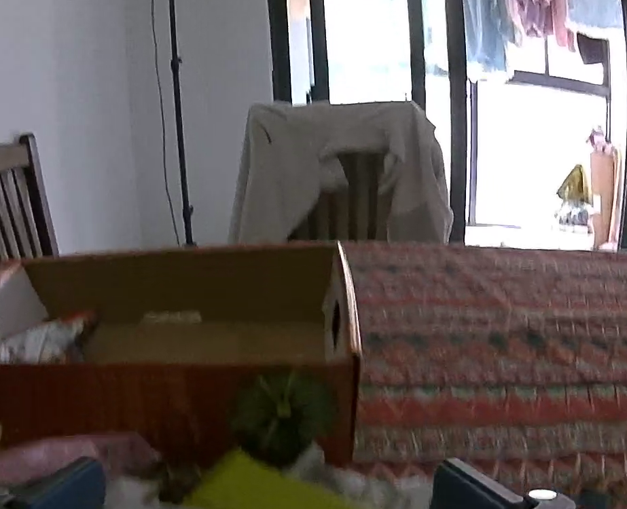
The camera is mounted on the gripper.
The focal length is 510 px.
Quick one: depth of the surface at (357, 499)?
207mm
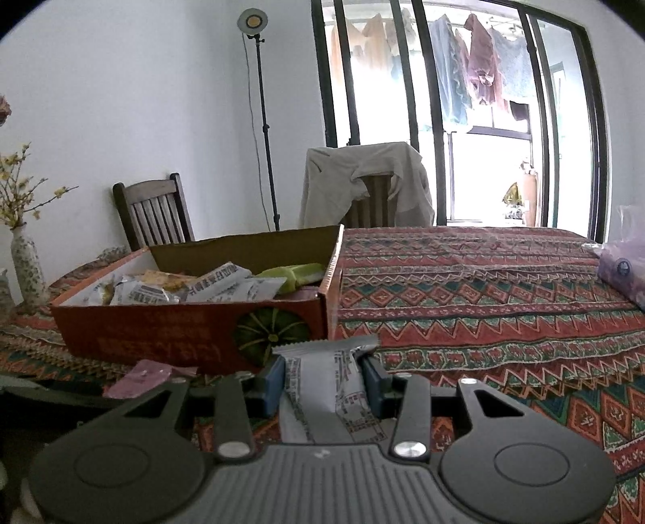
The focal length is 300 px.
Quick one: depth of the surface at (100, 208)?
771mm
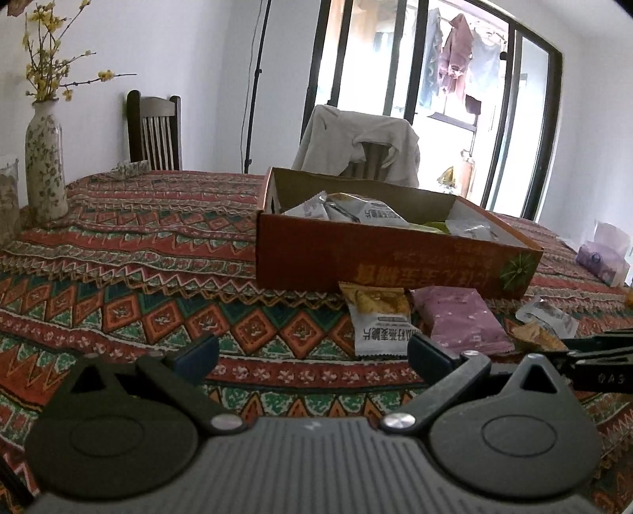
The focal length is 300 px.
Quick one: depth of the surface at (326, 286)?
268mm
